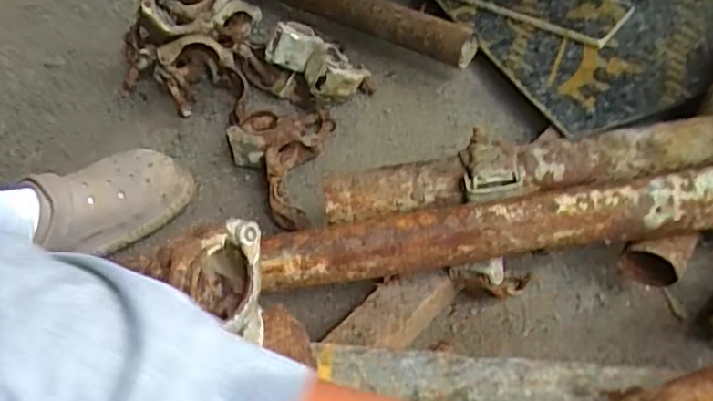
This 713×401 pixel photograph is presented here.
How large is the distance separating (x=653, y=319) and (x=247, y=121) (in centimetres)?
48.1

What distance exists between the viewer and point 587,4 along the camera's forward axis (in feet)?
2.563

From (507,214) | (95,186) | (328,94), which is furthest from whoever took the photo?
(328,94)

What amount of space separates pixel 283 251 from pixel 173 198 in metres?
0.226

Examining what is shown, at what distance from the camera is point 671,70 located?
69.6cm

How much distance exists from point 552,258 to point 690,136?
0.552 ft

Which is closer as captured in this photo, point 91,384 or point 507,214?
point 91,384

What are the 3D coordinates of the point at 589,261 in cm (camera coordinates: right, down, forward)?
(23.0, 6.0, 59.8)

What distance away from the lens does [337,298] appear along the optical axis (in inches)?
23.52

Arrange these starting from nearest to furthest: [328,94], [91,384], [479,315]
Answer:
[91,384]
[479,315]
[328,94]

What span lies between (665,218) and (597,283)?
0.136 m

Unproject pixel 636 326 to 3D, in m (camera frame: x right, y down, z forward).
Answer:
(0.257, 0.116, 0.555)

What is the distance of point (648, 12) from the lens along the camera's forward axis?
0.770 meters

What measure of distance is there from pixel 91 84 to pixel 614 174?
2.174 ft

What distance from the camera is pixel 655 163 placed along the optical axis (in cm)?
50.7

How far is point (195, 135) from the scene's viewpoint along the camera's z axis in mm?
753

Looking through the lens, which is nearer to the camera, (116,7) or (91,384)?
(91,384)

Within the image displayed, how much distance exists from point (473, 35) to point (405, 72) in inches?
4.01

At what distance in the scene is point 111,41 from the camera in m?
0.914

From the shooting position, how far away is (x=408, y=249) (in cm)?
47.8

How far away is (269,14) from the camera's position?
877 millimetres

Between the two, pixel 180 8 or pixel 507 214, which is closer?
pixel 507 214

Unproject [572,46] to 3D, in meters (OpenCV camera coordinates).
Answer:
(0.264, -0.190, 0.741)
